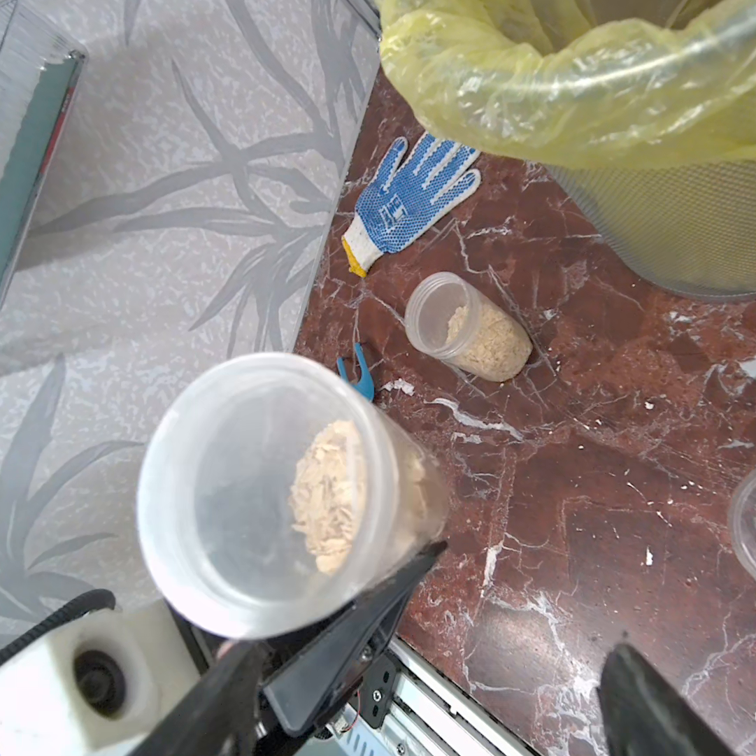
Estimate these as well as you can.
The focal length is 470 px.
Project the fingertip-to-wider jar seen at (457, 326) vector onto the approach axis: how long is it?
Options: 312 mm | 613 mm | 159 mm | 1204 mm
312 mm
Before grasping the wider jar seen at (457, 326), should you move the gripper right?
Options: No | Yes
Yes
